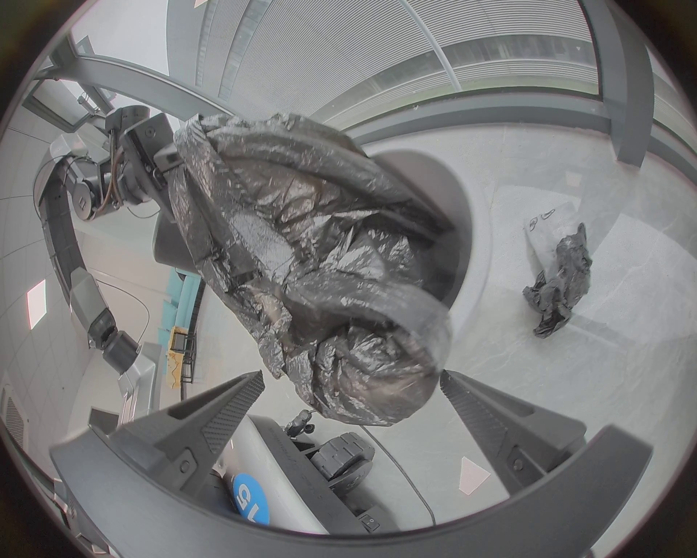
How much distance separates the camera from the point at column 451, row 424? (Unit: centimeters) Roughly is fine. 24 cm
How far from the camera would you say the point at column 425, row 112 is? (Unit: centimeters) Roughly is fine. 39 cm
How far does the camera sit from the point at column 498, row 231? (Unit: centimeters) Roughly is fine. 27 cm
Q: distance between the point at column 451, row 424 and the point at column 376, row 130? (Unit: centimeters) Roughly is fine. 78 cm
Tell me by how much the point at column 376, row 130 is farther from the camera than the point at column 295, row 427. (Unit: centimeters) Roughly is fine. 18 cm
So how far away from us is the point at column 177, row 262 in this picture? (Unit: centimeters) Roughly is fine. 36 cm
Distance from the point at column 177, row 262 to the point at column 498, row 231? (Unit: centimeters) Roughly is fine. 68 cm
